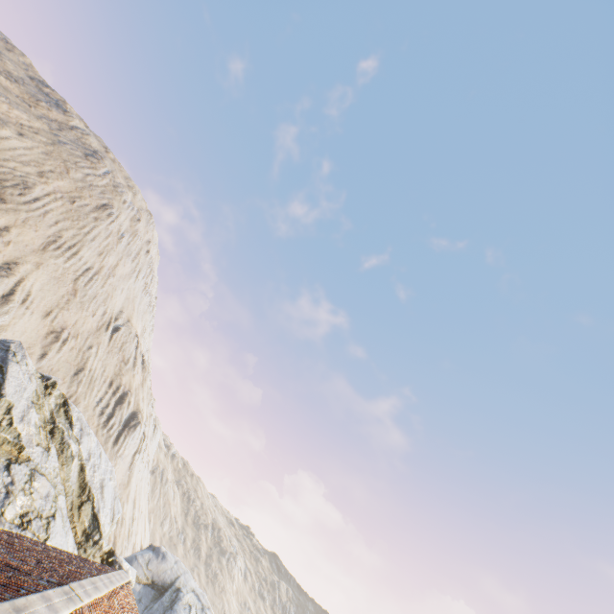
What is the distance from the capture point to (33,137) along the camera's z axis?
43.4m

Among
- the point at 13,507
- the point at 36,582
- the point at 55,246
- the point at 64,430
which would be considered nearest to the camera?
the point at 36,582

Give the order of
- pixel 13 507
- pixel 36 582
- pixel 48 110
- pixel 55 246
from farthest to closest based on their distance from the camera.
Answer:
pixel 48 110 → pixel 55 246 → pixel 13 507 → pixel 36 582

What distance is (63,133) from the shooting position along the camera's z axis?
2122 inches

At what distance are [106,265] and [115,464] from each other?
3108 centimetres

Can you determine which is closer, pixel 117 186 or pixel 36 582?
pixel 36 582

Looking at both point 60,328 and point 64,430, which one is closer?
point 64,430

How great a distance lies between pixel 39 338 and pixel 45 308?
406 centimetres

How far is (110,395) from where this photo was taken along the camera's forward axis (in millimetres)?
41469

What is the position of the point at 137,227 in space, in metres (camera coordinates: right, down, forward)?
(-36.68, -17.14, 66.50)

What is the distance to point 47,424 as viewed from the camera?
15484 millimetres

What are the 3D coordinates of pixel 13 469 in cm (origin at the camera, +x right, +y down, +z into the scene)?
(-1158, 642, 1212)

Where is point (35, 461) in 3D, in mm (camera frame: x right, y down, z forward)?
(-11787, 6738, 13352)

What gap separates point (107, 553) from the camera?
16.2 m

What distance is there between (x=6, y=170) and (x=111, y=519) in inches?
1610

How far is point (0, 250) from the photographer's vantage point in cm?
3031

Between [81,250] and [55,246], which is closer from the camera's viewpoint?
[55,246]

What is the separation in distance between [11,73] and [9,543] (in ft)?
240

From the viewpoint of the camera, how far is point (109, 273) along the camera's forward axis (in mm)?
51750

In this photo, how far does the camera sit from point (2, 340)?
1500cm

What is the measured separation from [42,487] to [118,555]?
6.61 metres

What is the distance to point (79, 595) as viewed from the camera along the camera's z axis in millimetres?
5594

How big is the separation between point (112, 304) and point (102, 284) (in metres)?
4.01
